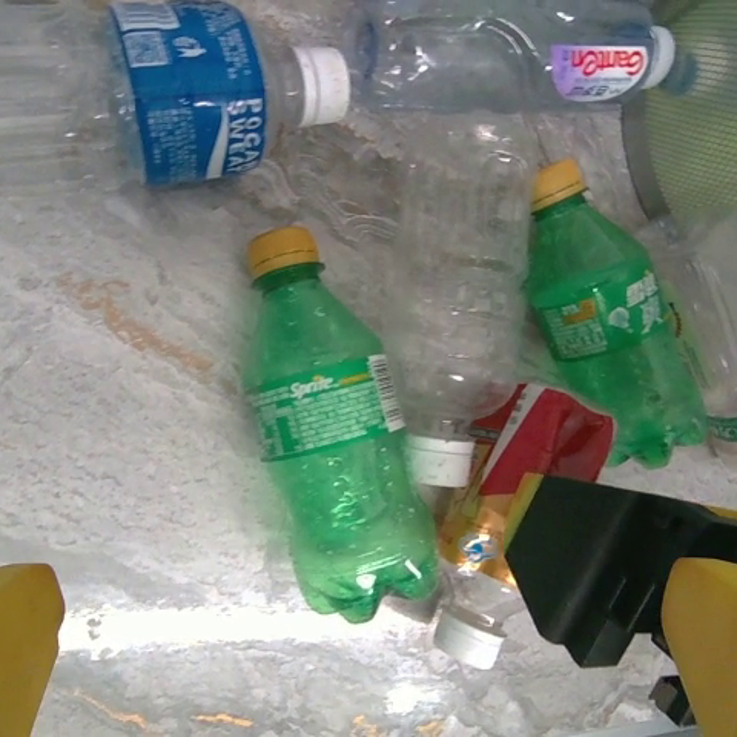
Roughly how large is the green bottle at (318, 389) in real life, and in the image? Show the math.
Real span ≈ 15.6 cm
Edges: (273, 231), (380, 603)
Apparent span = √((380 − 273)² + (603 − 231)²) = 387 px
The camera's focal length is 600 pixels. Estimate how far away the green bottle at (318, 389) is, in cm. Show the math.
Distance = focal length × real span / apparent span = 600 × 15.6 / 387 = 24.2 cm
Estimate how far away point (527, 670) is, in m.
0.331
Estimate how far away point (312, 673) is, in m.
0.285
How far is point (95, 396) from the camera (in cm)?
25.0
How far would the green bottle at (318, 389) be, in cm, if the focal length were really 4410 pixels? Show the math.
Distance = focal length × real span / apparent span = 4410 × 15.6 / 387 = 177.8 cm
